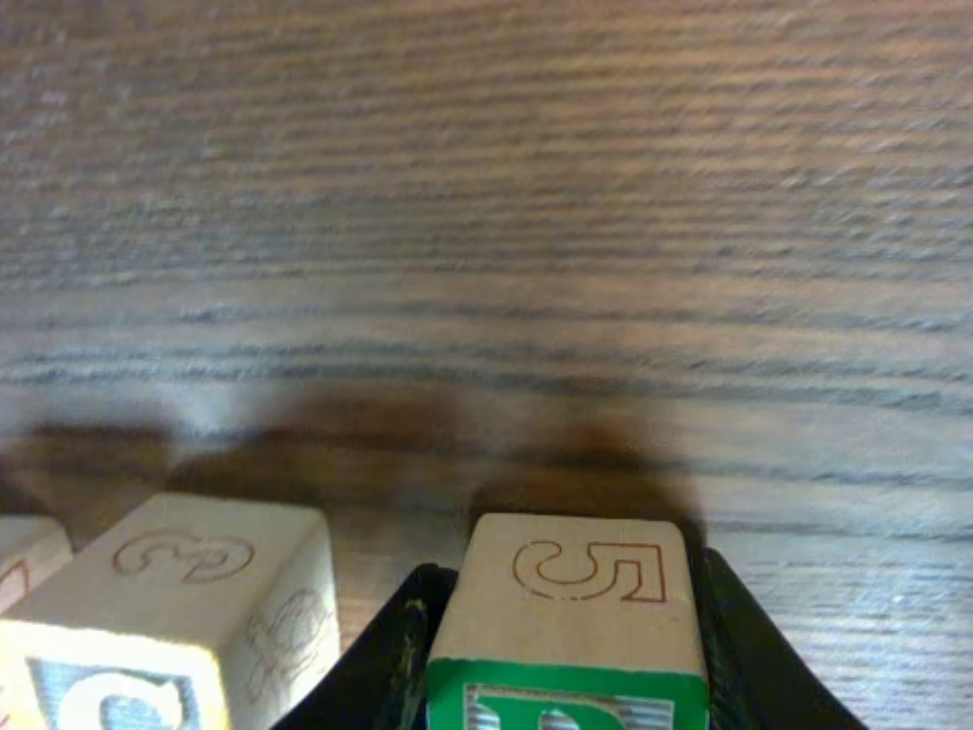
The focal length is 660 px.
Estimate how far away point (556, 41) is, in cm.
7.9
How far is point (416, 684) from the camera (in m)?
0.070
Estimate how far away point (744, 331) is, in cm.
8.6
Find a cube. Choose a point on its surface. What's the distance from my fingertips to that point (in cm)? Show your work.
Where the fingertips would meet: at (546, 599), depth ≈ 9.5 cm
Cube: at (566, 641), depth ≈ 7.2 cm
Ahead = object depth - fingertip depth = 7.2 - 9.5 = -2.3 cm
Right of the fingertips ≈ 0.2 cm
Down from the fingertips ≈ -0.3 cm
Total distance = sqrt(ahead^2 + right^2 + down^2) = sqrt((-2.3)^2 + 0.2^2 + (-0.3)^2) = 2.3 cm
